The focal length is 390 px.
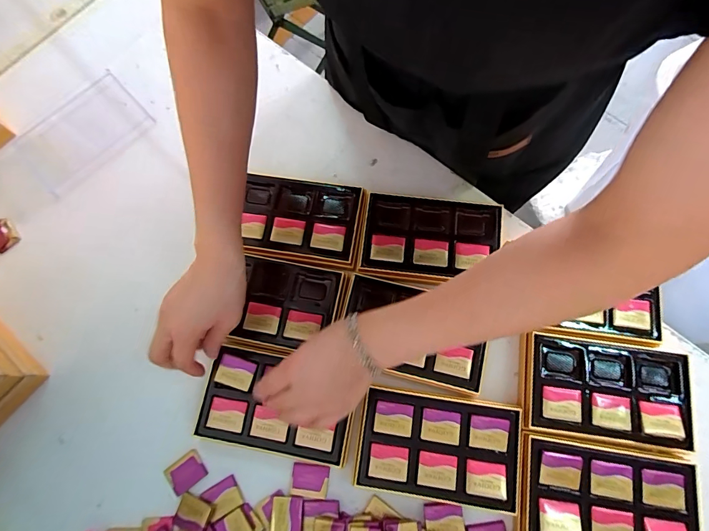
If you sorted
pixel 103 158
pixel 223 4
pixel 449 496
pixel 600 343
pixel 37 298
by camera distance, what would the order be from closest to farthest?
pixel 223 4 < pixel 449 496 < pixel 600 343 < pixel 37 298 < pixel 103 158

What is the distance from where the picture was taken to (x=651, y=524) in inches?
14.94

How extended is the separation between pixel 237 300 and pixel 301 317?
9.4 cm

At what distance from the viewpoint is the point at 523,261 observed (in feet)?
0.940

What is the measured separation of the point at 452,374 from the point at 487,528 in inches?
6.34

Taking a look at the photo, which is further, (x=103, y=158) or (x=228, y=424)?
(x=103, y=158)

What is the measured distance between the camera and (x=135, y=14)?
2.001 ft

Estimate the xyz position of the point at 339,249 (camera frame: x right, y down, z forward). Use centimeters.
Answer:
(-1.8, -1.9, 46.7)

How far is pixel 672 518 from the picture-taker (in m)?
0.382

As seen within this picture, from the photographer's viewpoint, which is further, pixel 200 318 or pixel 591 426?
pixel 591 426

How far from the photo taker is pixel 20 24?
61.5 cm

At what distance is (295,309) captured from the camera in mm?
451

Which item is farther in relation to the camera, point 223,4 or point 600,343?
point 600,343

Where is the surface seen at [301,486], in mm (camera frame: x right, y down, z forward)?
(-58, 242, 425)

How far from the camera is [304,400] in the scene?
1.122ft

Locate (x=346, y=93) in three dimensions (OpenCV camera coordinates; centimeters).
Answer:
(-1.1, -23.2, 52.3)

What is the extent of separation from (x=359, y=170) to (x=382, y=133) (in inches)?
2.34

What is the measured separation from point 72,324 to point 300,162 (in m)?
0.364

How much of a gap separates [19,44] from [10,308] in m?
0.428

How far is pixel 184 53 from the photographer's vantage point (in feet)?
1.055

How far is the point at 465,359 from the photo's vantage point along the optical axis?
427mm

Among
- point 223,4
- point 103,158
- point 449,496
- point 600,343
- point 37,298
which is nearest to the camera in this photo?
point 223,4

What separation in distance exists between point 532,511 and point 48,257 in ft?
2.132
